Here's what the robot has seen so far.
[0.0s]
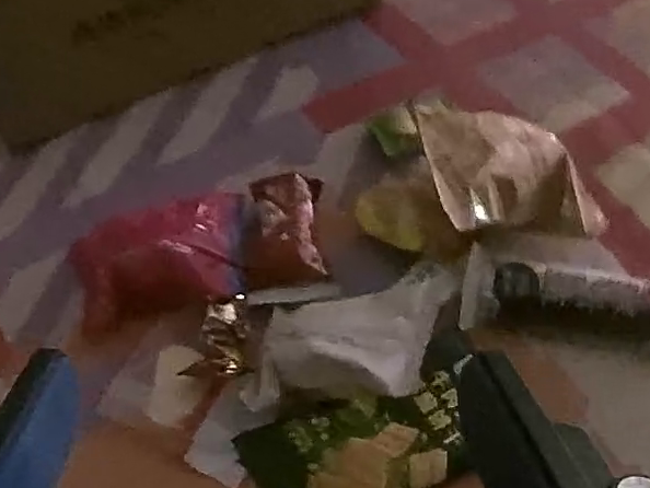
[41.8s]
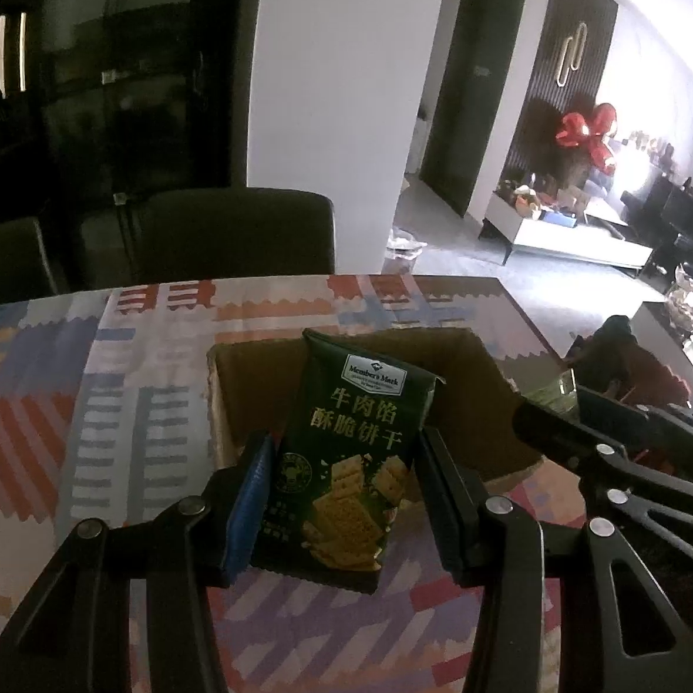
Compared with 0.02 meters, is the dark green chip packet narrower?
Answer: no
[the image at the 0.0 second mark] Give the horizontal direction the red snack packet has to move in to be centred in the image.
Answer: right
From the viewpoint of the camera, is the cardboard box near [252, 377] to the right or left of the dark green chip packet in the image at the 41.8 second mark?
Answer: left
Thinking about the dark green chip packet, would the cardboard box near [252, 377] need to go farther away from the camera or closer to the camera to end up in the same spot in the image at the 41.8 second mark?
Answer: closer
